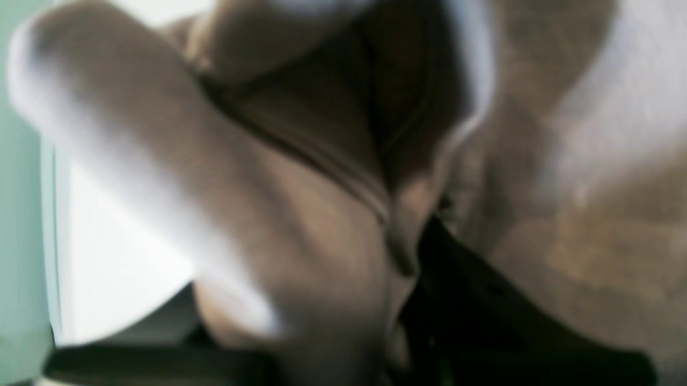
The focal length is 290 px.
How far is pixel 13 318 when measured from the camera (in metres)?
0.439
